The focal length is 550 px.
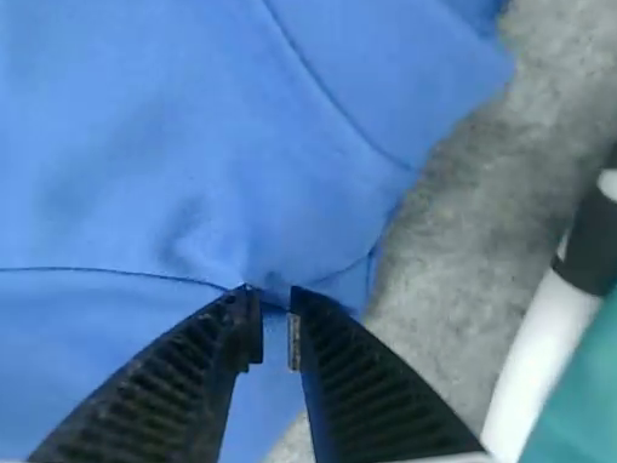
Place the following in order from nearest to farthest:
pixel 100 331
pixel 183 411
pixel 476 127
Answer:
pixel 183 411 < pixel 476 127 < pixel 100 331

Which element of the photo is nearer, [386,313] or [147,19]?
[147,19]

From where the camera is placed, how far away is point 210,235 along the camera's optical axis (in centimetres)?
12.5

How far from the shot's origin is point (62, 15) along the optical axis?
0.101 metres

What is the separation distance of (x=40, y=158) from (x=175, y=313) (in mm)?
47

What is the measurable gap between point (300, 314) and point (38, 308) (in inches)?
2.63

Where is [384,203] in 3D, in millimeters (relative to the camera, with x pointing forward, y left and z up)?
(114, -16, 6)

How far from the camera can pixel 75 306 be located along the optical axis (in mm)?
135

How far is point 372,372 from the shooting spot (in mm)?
102

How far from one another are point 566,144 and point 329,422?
74 mm

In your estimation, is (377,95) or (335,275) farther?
(335,275)

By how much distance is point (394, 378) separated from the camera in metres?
0.100

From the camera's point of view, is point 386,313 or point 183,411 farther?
point 386,313

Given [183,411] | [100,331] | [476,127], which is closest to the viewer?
[183,411]

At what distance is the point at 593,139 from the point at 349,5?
0.058m

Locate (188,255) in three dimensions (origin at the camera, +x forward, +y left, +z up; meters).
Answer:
(0.127, 0.028, -0.005)

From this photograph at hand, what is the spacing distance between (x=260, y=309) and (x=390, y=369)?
0.118 feet

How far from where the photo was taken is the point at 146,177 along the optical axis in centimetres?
11.8

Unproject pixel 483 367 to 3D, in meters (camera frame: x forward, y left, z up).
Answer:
(0.148, -0.046, -0.036)

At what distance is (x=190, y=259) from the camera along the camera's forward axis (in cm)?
12.8

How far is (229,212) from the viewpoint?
121mm

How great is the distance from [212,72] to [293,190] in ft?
0.095

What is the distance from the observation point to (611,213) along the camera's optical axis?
109mm
